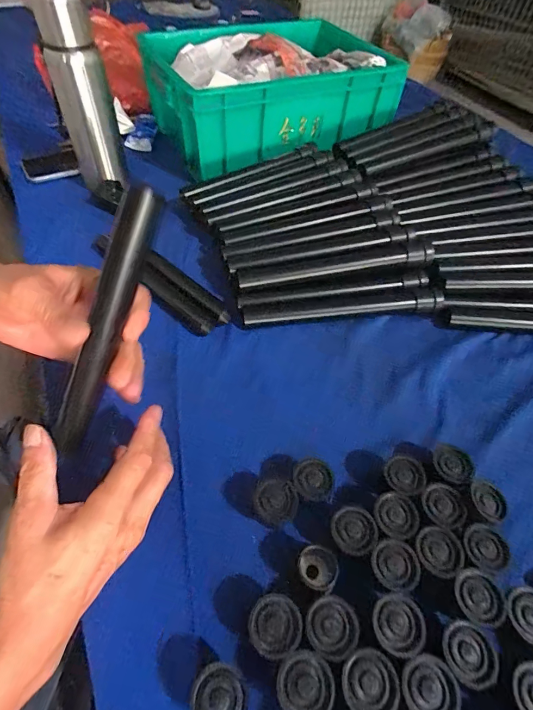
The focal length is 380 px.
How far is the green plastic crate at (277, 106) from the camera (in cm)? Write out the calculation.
Edges: (150, 104), (406, 82)
Real span: about 46.8 cm
Apparent span = sqrt((406 - 150)^2 + (104 - 82)^2) = 257 px
Depth = focal length * real span / apparent span = 380 * 46.8 / 257 = 69.2 cm
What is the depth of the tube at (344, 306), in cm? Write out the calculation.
Edges: (241, 314), (445, 299)
Real span: about 25.2 cm
Apparent span = sqrt((445 - 241)^2 + (314 - 299)^2) = 205 px
Depth = focal length * real span / apparent span = 380 * 25.2 / 205 = 46.7 cm
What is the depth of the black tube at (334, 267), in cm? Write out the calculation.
Edges: (237, 277), (433, 251)
Real span: about 24.7 cm
Apparent span = sqrt((433 - 237)^2 + (277 - 251)^2) = 198 px
Depth = focal length * real span / apparent span = 380 * 24.7 / 198 = 47.4 cm
